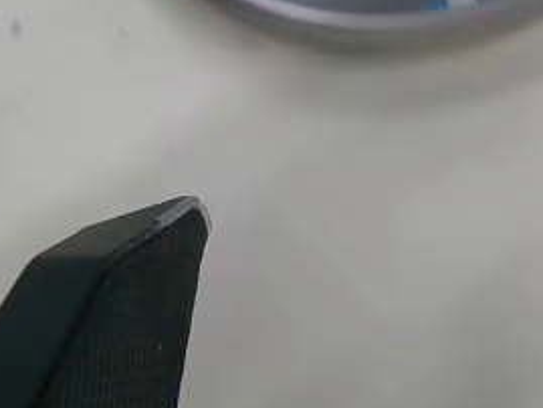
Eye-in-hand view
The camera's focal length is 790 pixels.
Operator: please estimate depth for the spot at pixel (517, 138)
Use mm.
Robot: 179
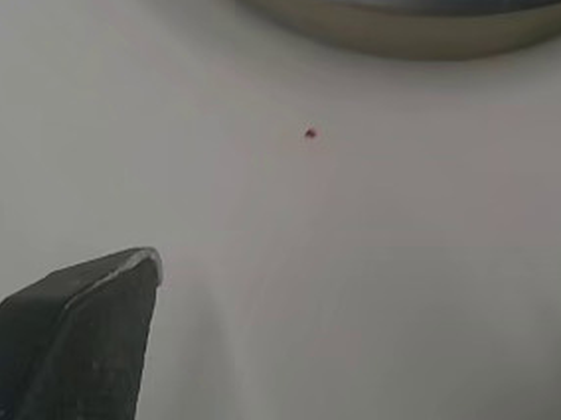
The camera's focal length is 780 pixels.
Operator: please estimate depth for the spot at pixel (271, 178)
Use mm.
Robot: 138
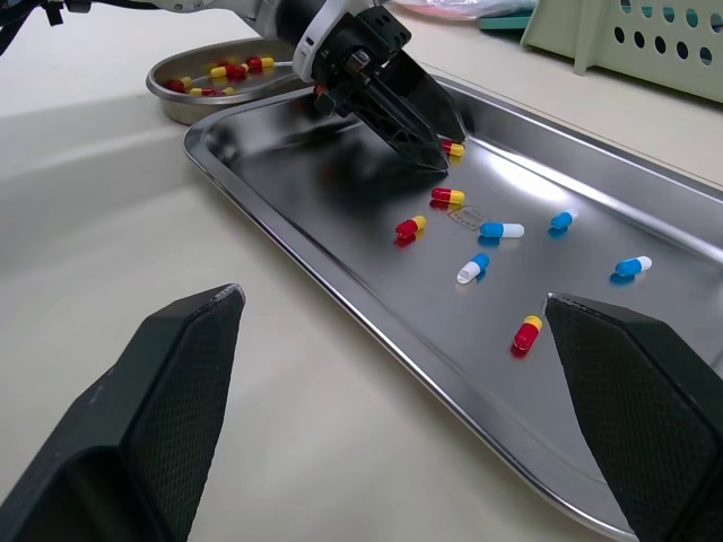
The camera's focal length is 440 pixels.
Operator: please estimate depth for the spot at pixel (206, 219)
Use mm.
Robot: 240
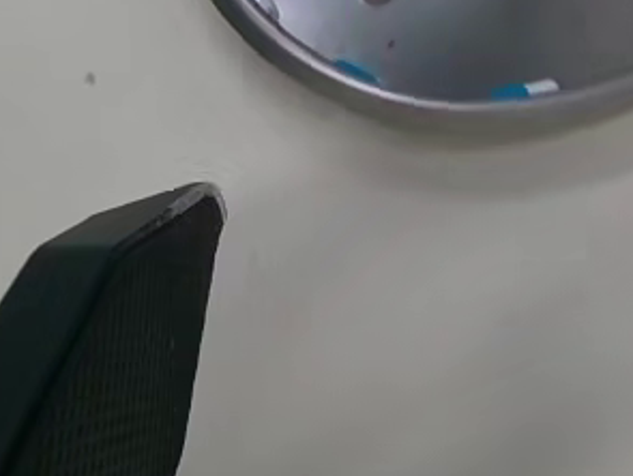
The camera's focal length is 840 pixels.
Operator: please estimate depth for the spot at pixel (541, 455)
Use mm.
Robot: 151
